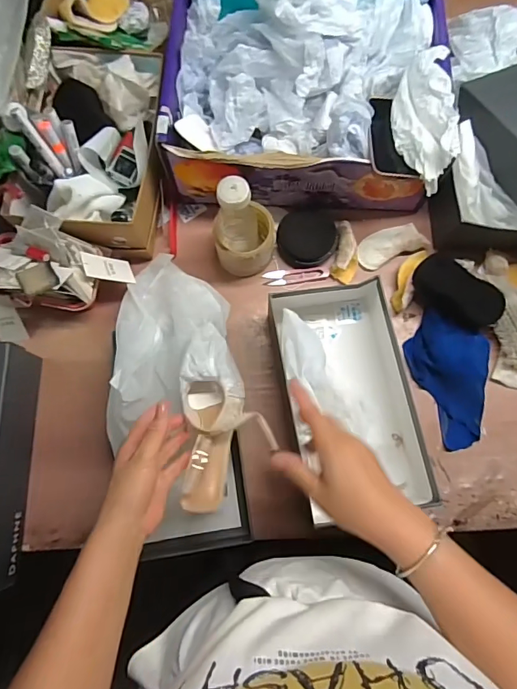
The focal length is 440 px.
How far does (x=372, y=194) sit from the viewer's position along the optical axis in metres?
0.654

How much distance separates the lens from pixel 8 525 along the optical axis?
57.9cm

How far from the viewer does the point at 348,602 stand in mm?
365

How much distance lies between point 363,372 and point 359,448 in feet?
0.840

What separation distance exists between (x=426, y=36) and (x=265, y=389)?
564 millimetres

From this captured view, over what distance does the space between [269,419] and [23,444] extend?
0.340 metres

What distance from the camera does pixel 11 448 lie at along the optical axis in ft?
1.927

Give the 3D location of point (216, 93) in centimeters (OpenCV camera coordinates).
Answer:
(-6.2, -37.1, 63.3)

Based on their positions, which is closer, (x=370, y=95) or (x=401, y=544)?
(x=401, y=544)

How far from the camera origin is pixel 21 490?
24.11 inches

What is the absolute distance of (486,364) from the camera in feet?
2.113

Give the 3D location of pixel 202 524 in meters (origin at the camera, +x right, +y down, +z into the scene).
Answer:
(-0.073, 0.236, 0.603)

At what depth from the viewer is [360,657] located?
0.298m

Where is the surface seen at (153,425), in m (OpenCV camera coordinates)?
(-0.106, 0.081, 0.457)

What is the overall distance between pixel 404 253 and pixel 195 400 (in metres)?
0.392

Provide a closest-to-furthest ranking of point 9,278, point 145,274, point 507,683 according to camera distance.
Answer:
point 507,683
point 9,278
point 145,274

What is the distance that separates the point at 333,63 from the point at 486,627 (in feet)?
2.146

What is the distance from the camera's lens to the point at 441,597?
13.92 inches

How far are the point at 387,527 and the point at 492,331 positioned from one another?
1.306 feet

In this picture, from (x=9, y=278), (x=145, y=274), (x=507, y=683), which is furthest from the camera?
(x=145, y=274)

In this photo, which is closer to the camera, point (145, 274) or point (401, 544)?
point (401, 544)

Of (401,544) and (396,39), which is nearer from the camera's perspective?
(401,544)

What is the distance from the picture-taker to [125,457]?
449 mm
